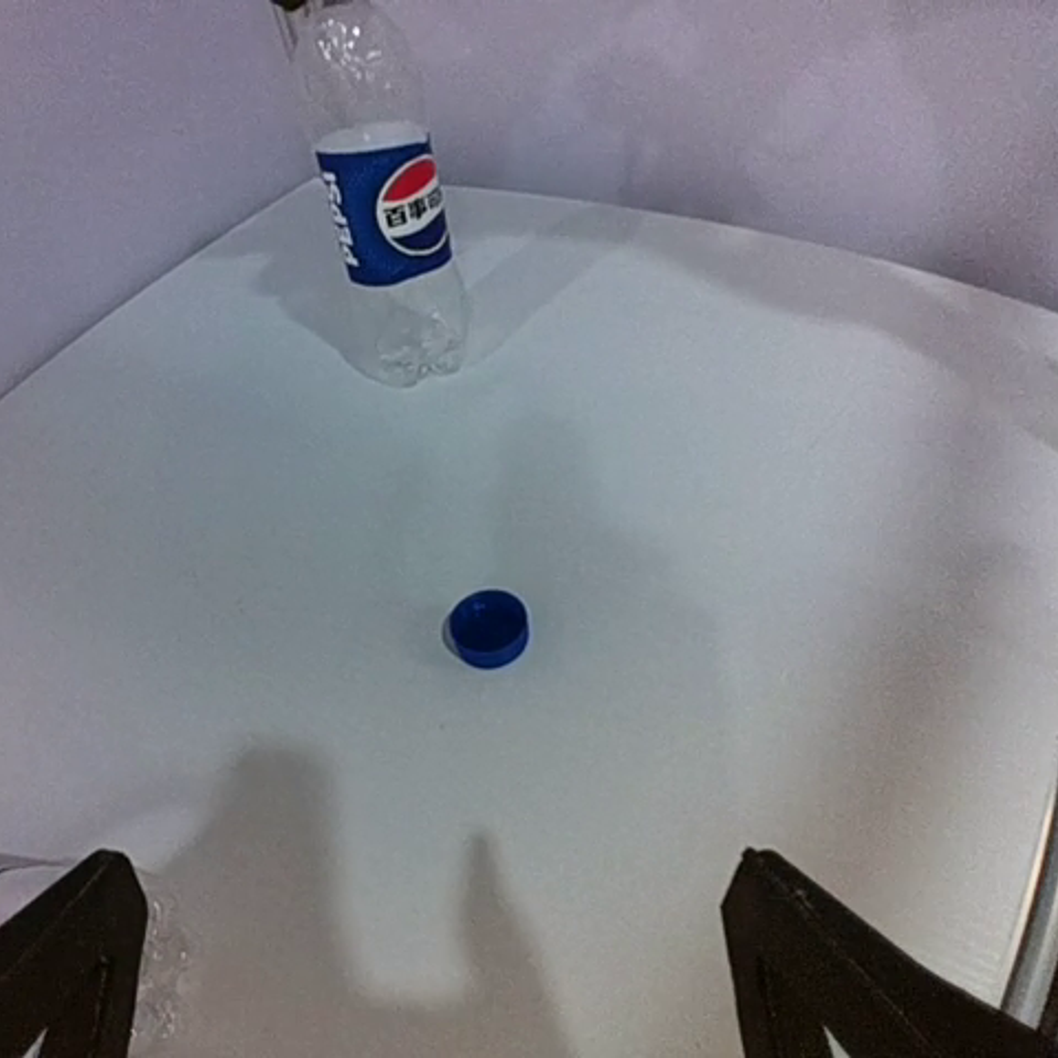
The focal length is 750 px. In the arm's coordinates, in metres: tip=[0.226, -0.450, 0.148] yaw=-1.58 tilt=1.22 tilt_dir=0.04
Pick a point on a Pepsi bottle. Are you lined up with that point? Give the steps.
Pepsi bottle: at (360, 87)
Spot straight below the gripper: (497, 1019)
Error right in the picture ≈ -0.032 m
Error up in the picture ≈ 0.328 m
Picture right, in the arm's axes = (cos(yaw), sin(yaw)) = (cos(-1.58), sin(-1.58)) = (-0.009, -1.000)
Picture up, in the arm's axes = (-sin(yaw), cos(yaw)) = (1.000, -0.009)
Move = error right × picture right + error up × picture up = -0.032 × (-0.009, -1.000) + 0.328 × (1.000, -0.009) = (0.328, 0.029) m
Target = tip + move = (0.226, -0.450) + (0.328, 0.029) = (0.554, -0.421) m
Length of the move = √(0.328² + 0.029²) = 0.329 m
Lined up (within 0.02 m)? 0.329 ≥ 0.02, so no
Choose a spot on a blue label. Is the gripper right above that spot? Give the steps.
Blue label: at (384, 192)
Spot straight below the gripper: (497, 1019)
Error right in the picture ≈ -0.029 m
Error up in the picture ≈ 0.317 m
Picture right, in the arm's axes = (cos(yaw), sin(yaw)) = (cos(-1.58), sin(-1.58)) = (-0.009, -1.000)
Picture up, in the arm's axes = (-sin(yaw), cos(yaw)) = (1.000, -0.009)
Move = error right × picture right + error up × picture up = -0.029 × (-0.009, -1.000) + 0.317 × (1.000, -0.009) = (0.317, 0.026) m
Target = tip + move = (0.226, -0.450) + (0.317, 0.026) = (0.543, -0.424) m
Length of the move = √(0.317² + 0.026²) = 0.318 m
Lined up (within 0.02 m)? 0.318 ≥ 0.02, so no
